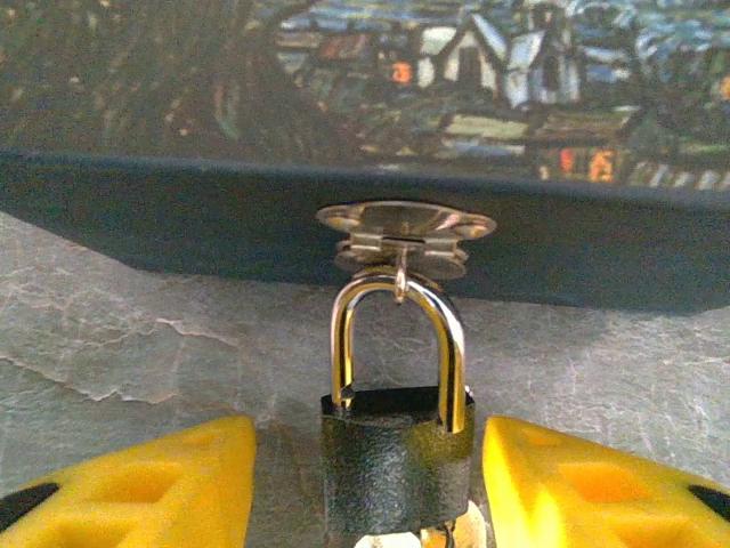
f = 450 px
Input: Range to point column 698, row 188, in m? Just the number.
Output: 0.046
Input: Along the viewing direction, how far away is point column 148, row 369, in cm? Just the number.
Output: 11.9
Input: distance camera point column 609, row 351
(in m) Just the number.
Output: 0.114
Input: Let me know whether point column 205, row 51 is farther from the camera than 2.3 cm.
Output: yes
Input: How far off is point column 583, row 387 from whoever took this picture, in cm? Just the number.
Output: 11.2
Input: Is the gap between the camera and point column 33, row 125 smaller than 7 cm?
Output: yes
